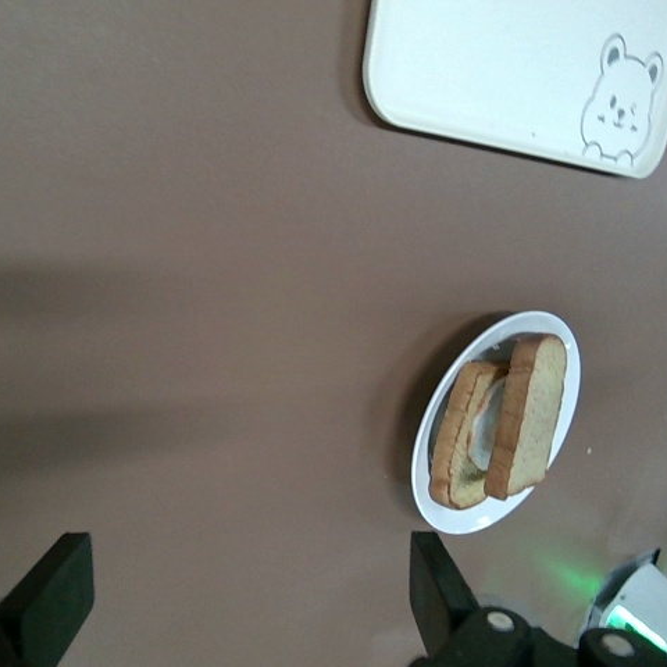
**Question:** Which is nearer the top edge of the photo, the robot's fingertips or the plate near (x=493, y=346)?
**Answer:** The plate near (x=493, y=346).

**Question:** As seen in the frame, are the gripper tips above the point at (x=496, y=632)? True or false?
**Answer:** True.

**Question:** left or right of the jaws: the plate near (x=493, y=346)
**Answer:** Right.

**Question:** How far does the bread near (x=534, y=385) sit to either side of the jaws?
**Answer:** Right 21.4 cm.

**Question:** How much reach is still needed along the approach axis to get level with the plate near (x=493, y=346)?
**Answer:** Around 30.6 cm.

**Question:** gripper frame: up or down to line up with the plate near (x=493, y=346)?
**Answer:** Up.

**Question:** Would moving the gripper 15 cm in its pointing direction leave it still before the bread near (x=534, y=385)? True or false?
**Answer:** True.

